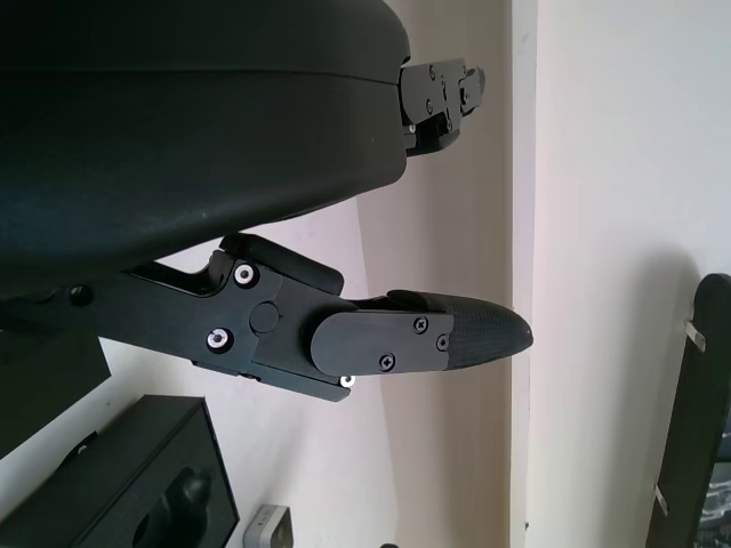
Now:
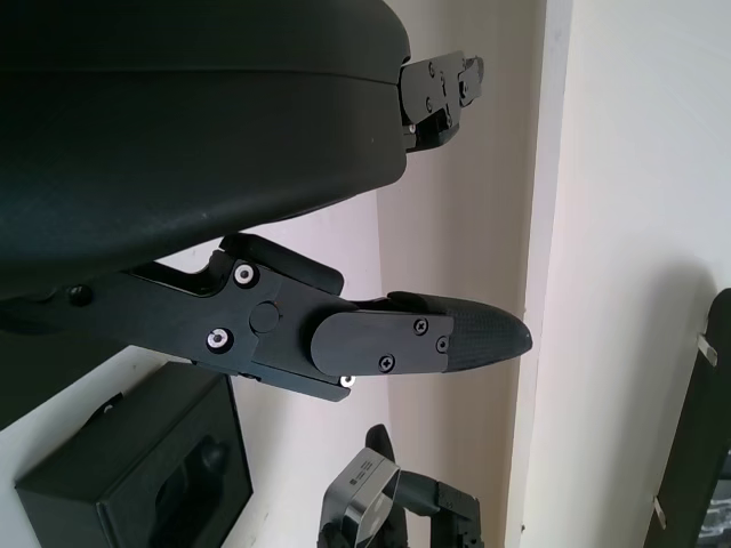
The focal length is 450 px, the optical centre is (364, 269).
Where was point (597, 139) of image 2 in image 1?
[572, 135]
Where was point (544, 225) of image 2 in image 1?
[525, 224]
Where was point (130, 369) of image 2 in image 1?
[104, 407]
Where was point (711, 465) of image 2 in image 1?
[707, 449]
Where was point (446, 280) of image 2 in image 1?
[433, 283]
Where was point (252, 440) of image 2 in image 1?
[242, 461]
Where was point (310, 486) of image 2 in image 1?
[306, 501]
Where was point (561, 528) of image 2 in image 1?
[565, 521]
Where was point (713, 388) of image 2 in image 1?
[703, 374]
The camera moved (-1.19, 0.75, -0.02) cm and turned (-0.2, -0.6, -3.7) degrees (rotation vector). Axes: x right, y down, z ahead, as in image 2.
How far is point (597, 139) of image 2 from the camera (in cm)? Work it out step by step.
Match in image 1: (572, 135)
Lens distortion: small
Corrected for the turn = (572, 135) rotated by (0.2, 0.6, 3.7) degrees = (586, 147)
Shift in x = 586 − 597 = -11 px
Pixels from centre = 586 − 364 = 222 px
Depth = (focal length × move right − pixels from centre × move ahead) / shift = (450 × (-1.19) − 222 × (-0.02)) / (-11) = (-535.5 − (-4.44)) / (-11) = -531.06 / (-11) = 48.3 cm
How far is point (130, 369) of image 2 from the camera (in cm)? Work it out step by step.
Match in image 1: (104, 407)
Lens distortion: small
Corrected for the turn = (104, 407) rotated by (0.2, 0.6, 3.7) degrees = (102, 388)
Shift in x = 102 − 130 = -28 px
Pixels from centre = 102 − 364 = -262 px
Depth = (focal length × move right − pixels from centre × move ahead) / shift = (450 × (-1.19) − (-262) × (-0.02)) / (-28) = (-535.5 − 5.24) / (-28) = -540.74 / (-28) = 19.3 cm
